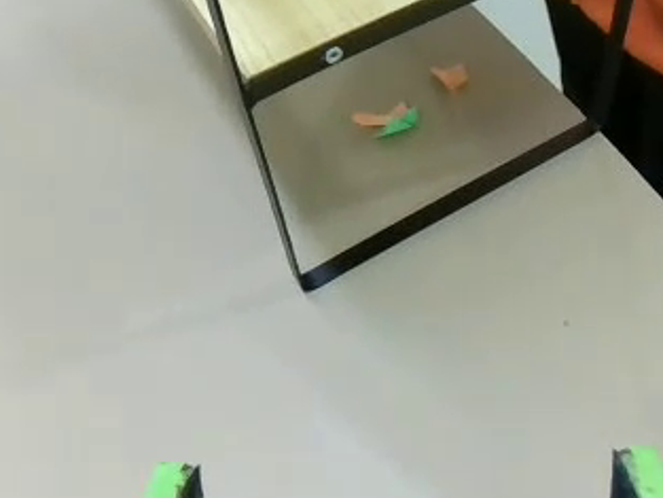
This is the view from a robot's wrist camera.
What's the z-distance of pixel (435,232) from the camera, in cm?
Maybe 42.0 centimeters.
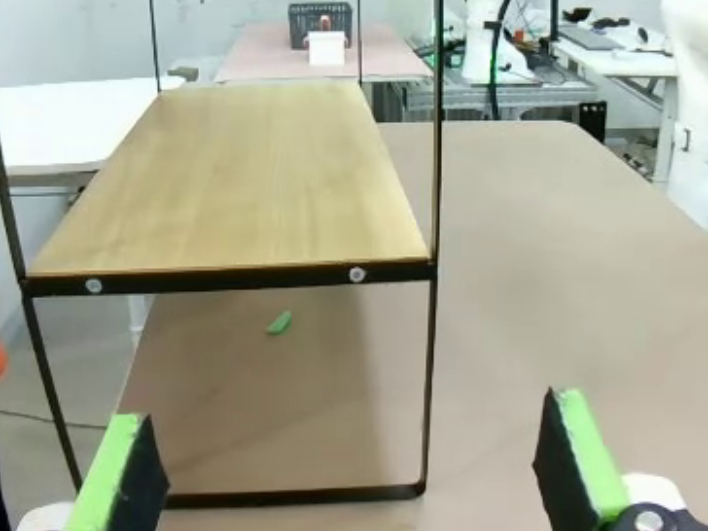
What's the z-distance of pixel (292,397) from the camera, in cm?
Maybe 49.6 centimeters.
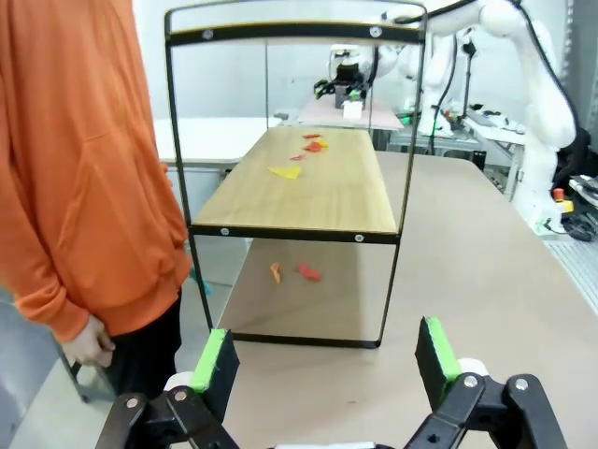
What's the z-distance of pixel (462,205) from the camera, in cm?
Maybe 72.6 centimeters.
